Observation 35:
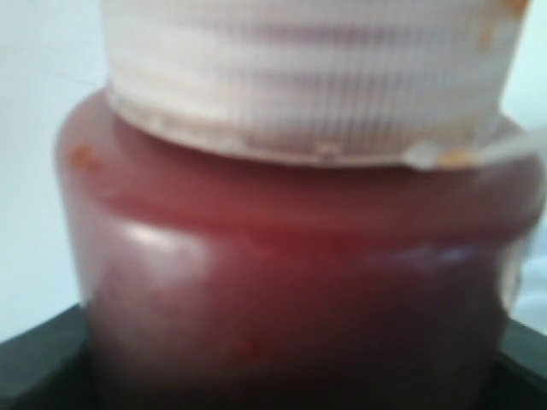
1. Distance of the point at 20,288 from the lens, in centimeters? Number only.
33.7
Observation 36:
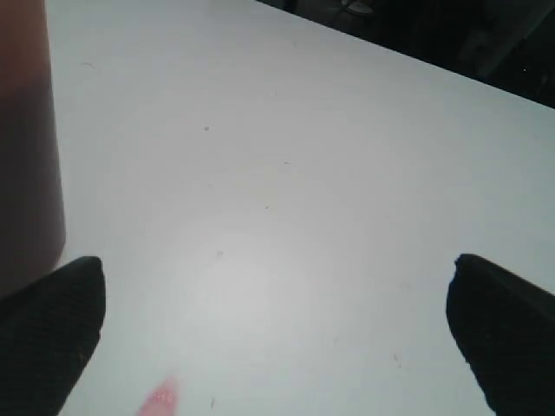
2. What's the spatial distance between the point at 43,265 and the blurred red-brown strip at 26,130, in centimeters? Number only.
6.5
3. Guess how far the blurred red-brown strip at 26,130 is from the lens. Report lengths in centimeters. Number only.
13.5
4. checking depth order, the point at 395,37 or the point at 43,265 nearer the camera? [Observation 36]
point at 43,265
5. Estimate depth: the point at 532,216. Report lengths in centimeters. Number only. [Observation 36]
31.5
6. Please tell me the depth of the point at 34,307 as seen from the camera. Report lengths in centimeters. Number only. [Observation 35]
34.2
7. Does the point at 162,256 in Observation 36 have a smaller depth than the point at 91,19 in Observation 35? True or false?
True
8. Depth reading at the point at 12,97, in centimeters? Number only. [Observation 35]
29.3
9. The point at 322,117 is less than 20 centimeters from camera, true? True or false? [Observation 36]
False
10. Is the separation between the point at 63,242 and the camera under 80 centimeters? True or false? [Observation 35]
True
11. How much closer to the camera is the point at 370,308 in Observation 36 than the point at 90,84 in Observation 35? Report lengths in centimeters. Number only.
10.5
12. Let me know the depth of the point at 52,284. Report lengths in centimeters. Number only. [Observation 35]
34.5
